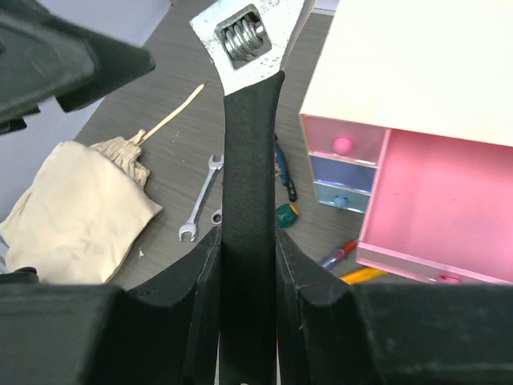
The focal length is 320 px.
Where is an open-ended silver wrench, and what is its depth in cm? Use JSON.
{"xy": [189, 228], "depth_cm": 54.5}
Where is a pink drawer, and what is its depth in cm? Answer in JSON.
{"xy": [438, 218], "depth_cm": 30.1}
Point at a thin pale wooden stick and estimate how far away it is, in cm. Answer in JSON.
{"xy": [198, 90], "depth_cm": 66.6}
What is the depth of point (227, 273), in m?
0.113
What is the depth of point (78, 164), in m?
0.598
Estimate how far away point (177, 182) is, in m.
0.594
